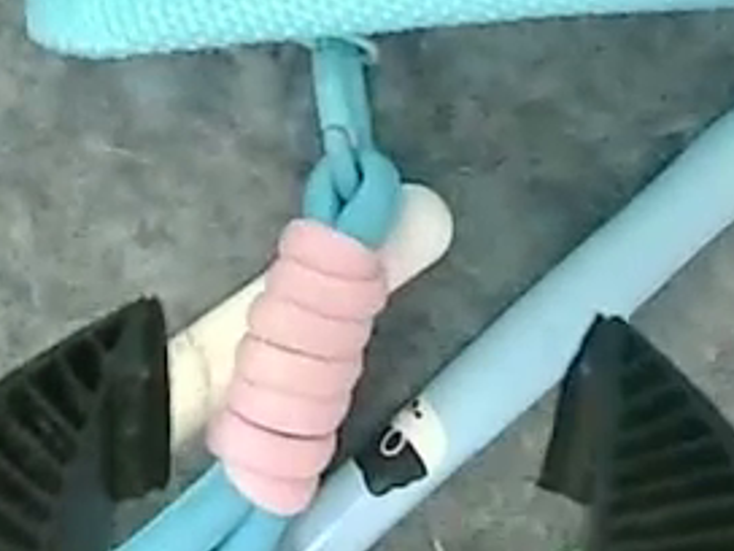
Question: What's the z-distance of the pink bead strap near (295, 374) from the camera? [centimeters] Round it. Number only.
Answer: 15

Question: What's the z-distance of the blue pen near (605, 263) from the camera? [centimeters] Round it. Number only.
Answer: 17

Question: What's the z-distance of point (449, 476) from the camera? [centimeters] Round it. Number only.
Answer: 19

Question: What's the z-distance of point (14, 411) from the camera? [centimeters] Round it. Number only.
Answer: 11

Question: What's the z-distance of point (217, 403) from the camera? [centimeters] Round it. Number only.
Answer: 16

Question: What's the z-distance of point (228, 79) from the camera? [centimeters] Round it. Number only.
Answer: 16

